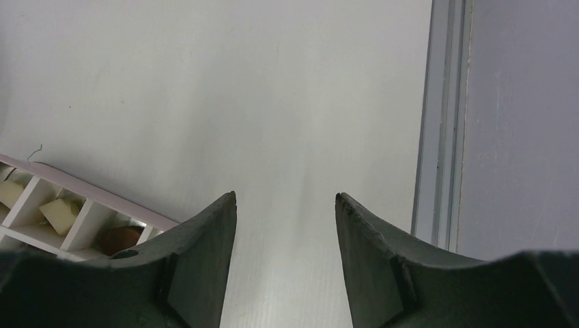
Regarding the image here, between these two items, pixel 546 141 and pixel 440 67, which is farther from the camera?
pixel 440 67

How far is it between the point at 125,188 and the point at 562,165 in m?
0.393

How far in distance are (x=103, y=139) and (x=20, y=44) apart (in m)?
0.115

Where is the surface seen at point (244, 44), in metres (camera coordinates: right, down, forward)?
(-0.045, -0.124, 0.303)

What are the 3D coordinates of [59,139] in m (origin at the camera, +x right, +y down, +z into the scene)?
(-0.205, -0.023, 0.263)

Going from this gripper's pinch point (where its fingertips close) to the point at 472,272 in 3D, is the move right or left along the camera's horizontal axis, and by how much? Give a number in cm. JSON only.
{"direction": "right", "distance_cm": 2.9}

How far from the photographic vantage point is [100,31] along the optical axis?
0.922 ft

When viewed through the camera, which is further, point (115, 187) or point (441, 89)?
point (441, 89)

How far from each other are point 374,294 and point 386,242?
1.5 centimetres

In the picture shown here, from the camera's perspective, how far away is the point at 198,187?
0.278 meters

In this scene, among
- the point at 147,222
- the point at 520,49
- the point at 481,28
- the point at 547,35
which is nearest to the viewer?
the point at 147,222

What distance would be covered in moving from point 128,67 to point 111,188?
116 millimetres

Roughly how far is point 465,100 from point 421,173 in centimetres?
13.5

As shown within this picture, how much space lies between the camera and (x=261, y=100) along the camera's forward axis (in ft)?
0.980

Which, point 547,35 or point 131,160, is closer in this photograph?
point 131,160

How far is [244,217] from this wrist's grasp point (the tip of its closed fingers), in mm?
142

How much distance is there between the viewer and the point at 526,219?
0.284m

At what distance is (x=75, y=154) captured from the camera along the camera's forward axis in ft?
0.863

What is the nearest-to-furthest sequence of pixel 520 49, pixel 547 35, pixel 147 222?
pixel 147 222 < pixel 547 35 < pixel 520 49

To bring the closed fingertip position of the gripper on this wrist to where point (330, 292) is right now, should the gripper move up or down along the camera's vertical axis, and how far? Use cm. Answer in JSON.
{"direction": "down", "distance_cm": 10.7}

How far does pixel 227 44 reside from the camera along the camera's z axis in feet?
0.985

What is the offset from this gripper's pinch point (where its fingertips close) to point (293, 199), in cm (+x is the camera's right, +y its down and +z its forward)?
(0.7, 1.8, 14.2)

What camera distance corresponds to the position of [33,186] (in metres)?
0.210

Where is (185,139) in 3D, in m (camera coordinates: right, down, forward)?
(-0.098, -0.025, 0.281)

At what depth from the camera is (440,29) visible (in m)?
0.364

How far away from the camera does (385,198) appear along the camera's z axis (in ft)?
1.012

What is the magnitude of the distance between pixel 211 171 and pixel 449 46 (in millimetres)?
330
